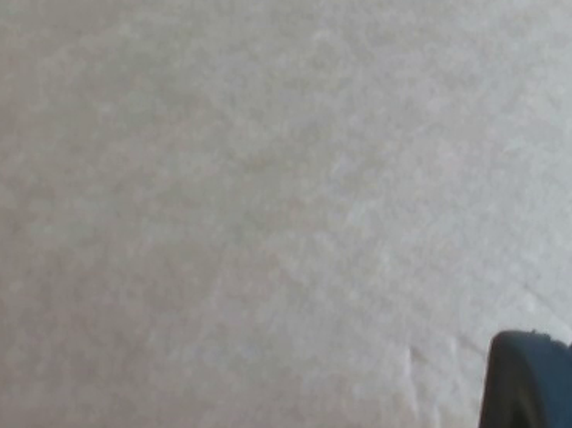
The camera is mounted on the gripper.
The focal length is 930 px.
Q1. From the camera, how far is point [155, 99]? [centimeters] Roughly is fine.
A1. Around 15 cm

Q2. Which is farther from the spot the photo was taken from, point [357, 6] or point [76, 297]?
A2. Point [357, 6]

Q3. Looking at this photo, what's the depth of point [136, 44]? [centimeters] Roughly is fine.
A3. Around 16 cm

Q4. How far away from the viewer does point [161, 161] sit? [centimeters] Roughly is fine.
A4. Around 14 cm

